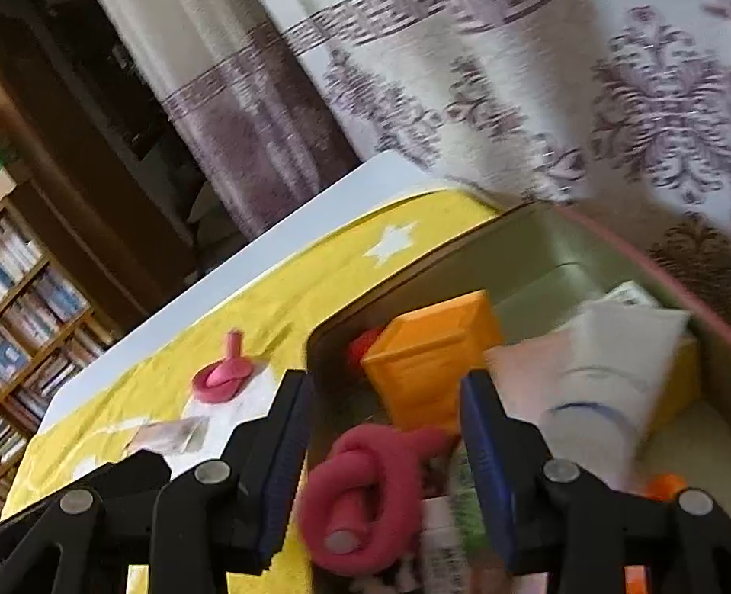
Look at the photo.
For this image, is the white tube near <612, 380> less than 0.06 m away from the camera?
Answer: no
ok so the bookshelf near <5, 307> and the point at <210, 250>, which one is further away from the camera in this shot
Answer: point at <210, 250>
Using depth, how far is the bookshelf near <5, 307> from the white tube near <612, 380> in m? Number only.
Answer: 1.940
